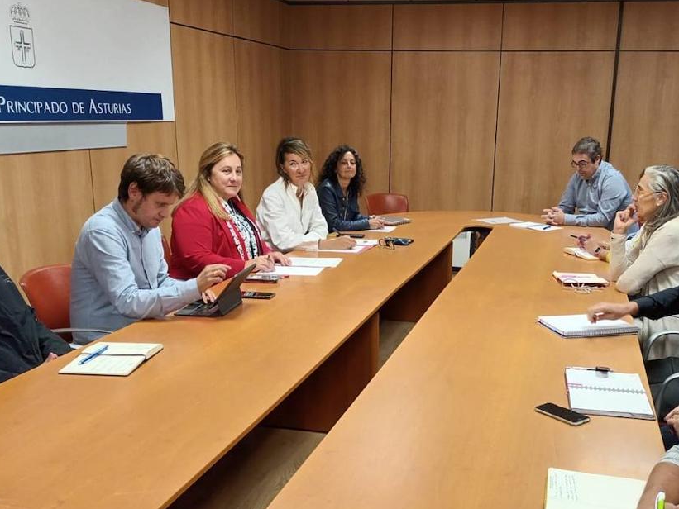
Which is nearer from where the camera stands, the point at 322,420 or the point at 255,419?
the point at 255,419

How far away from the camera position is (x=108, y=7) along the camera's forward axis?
442 cm

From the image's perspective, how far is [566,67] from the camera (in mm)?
6231

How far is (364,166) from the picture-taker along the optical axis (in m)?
7.12

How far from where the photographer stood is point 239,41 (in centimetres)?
602

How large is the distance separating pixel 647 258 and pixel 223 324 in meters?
1.87

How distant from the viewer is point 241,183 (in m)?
3.56

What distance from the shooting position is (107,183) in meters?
4.60

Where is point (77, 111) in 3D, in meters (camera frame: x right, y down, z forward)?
(-1.62, -0.89, 4.22)

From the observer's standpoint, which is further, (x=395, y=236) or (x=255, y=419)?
(x=395, y=236)

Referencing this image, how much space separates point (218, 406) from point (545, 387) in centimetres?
98

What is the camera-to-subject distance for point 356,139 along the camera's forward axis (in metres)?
7.08

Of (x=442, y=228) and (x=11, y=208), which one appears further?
(x=442, y=228)

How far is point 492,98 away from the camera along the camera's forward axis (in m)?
6.54

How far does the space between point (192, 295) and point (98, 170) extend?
7.29ft

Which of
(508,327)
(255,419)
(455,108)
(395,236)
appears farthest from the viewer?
(455,108)

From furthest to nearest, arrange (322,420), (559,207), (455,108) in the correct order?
(455,108), (559,207), (322,420)

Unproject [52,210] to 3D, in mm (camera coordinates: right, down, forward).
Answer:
(-1756, -271, 4183)

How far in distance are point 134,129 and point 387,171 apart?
302 cm

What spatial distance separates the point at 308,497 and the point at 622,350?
1.40 m

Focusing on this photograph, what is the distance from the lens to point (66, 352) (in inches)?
103

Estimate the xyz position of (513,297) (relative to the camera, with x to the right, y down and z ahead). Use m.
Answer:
(0.81, 0.20, 2.96)

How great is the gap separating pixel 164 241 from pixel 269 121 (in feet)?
10.4
